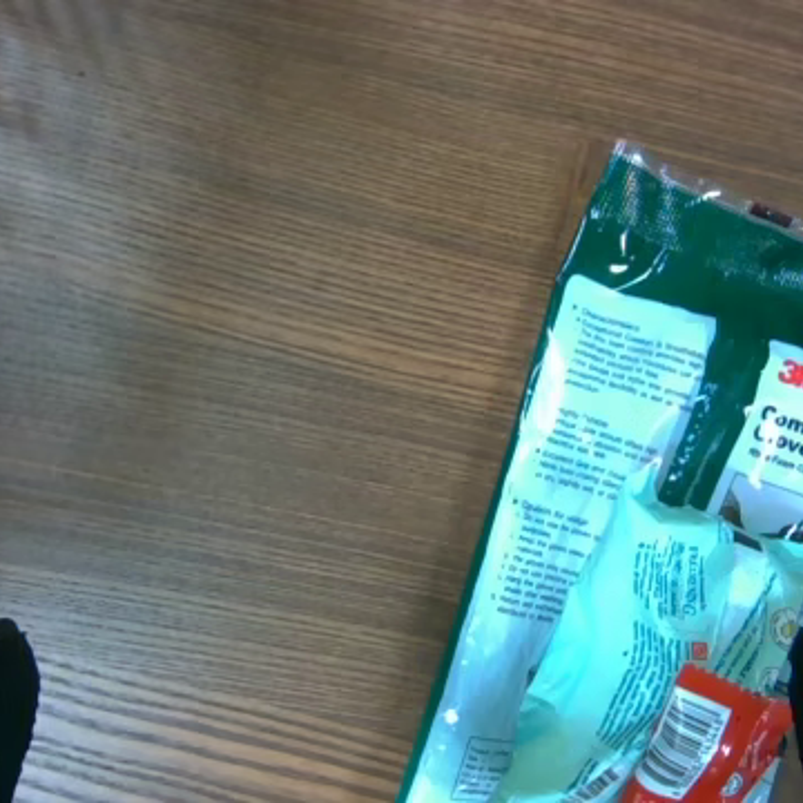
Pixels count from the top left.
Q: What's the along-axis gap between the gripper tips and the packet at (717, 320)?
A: About 160 millimeters, forward only.
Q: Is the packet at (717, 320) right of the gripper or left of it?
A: Pretty sure it's right.
